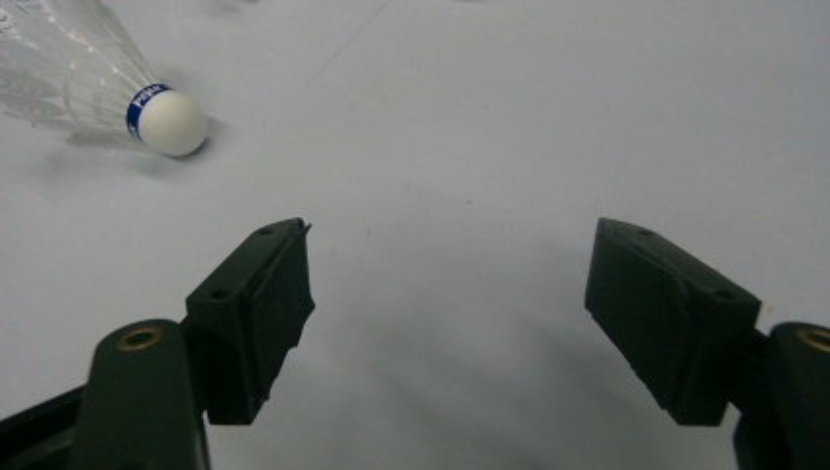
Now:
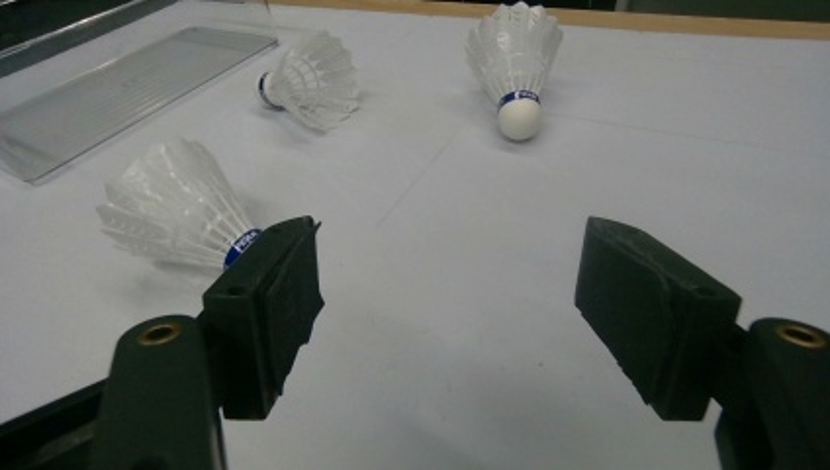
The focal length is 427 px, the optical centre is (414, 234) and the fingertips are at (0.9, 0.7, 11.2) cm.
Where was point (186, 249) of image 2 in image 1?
[83, 109]
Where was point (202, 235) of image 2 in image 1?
[97, 92]
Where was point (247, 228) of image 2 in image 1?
[149, 81]
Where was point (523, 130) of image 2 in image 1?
out of view
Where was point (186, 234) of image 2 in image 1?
[79, 90]
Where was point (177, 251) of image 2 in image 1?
[72, 112]
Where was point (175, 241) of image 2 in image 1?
[67, 99]
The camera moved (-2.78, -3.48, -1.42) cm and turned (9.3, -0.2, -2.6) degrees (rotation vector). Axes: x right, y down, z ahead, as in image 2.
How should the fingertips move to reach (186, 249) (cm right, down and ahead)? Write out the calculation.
Same point in image 1: (83, 109)
Lens distortion: small
Without the rotation = (83, 109) rotated by (-9.3, 0.2, 2.6) degrees = (101, 168)
Parallax in x = 101 - 186 = -85 px
Pixels from centre = 101 - 414 = -313 px
Depth = (focal length * move right - pixels from centre * move ahead) / parallax = (427 * (-2.78) - (-313) * (-1.42)) / (-85) = (-1187.06 - 444.46) / (-85) = -1631.52 / (-85) = 19.2 cm
Right of the camera = (x - centre x) * depth / focal length = (186 - 414) * 19.2 / 427 = -10.3 cm
Down from the camera = (y - centre y) * depth / focal length = (249 - 234) * 19.2 / 427 = 0.7 cm
From the fingertips = (right, down, depth) - fingertips = (-10.3, 0.7, 19.2) - (0.9, 0.7, 11.2) = (-11.2, 0.0, 8.0) cm
Between the fingers? no
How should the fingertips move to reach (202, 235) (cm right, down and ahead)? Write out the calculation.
Same point in image 1: (97, 92)
Lens distortion: small
Without the rotation = (97, 92) rotated by (-9.3, 0.2, 2.6) degrees = (117, 153)
Parallax in x = 117 - 202 = -85 px
Pixels from centre = 117 - 414 = -297 px
Depth = (focal length * move right - pixels from centre * move ahead) / parallax = (427 * (-2.78) - (-297) * (-1.42)) / (-85) = (-1187.06 - 421.74) / (-85) = -1608.8 / (-85) = 18.9 cm
Right of the camera = (x - centre x) * depth / focal length = (202 - 414) * 18.9 / 427 = -9.4 cm
Down from the camera = (y - centre y) * depth / focal length = (235 - 234) * 18.9 / 427 = 0.0 cm
From the fingertips = (right, down, depth) - fingertips = (-9.4, 0.0, 18.9) - (0.9, 0.7, 11.2) = (-10.3, -0.7, 7.7) cm
Between the fingers? no
